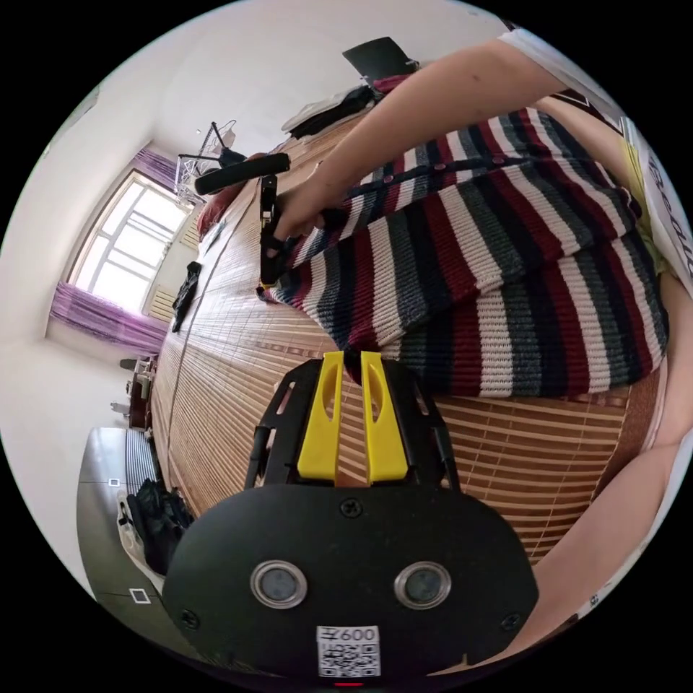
1. Tell me how far into the scene the point at (x=170, y=285) sits, measured from the camera.
Roughly 11.1 feet.
2. Find the depth of the point at (x=183, y=309).
I'd estimate 3.6 feet.
3. Tell me how far into the scene the point at (x=210, y=243) sits, measured from the camera.
Close to 4.2 feet.
4. How long would a straight line from the point at (x=170, y=285) to the point at (x=183, y=309) be?
My estimate is 12.7 feet.
